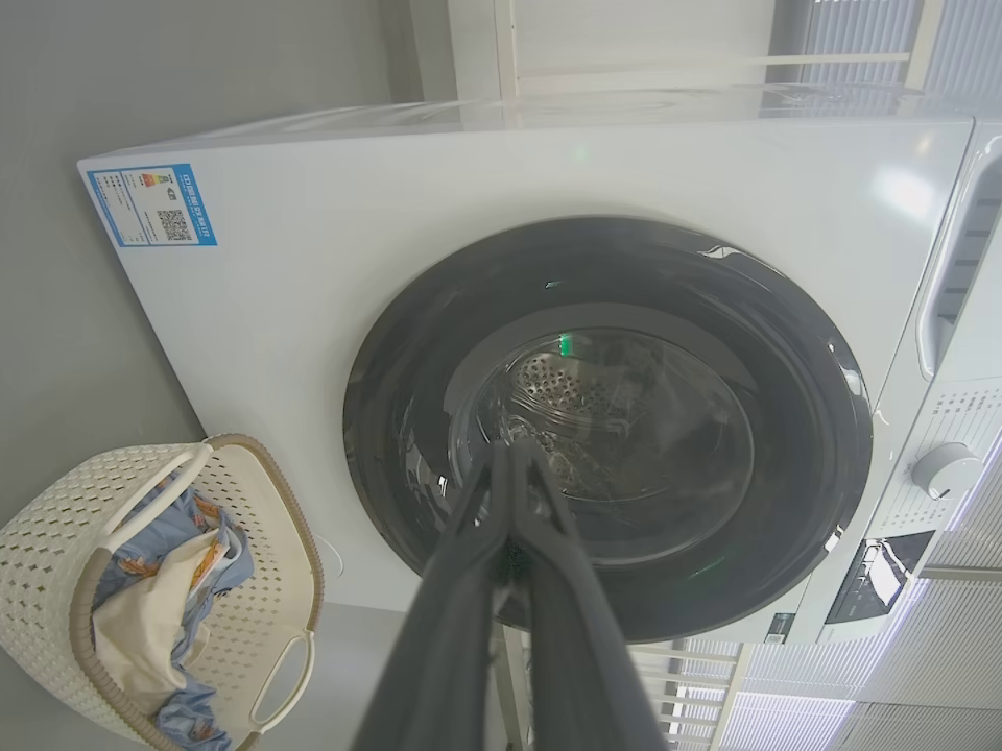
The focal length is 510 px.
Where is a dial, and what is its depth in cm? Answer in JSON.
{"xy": [943, 468], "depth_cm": 46.7}
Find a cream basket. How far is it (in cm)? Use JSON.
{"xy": [32, 543], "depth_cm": 35.6}
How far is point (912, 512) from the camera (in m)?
0.520
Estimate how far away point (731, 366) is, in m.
0.445
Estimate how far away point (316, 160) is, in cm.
39.2
